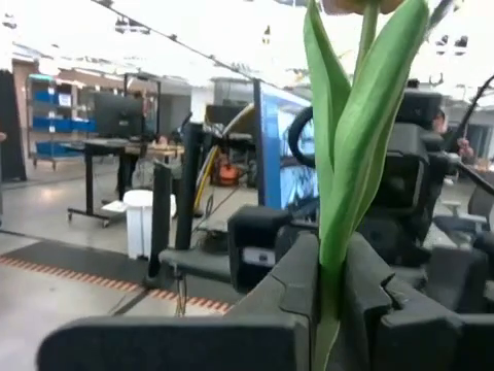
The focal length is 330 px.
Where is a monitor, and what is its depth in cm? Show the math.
Location: (117, 109)
Edge pixels: (119, 96), (119, 137)
Apparent size = 137 - 96 = 41 px
True size ≈ 49.6 cm
Distance = focal length × true size / apparent size = 330 × 49.6 / 41 = 399.2 cm
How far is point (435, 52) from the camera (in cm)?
492.5
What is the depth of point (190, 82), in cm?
534.3
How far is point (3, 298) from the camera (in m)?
2.393
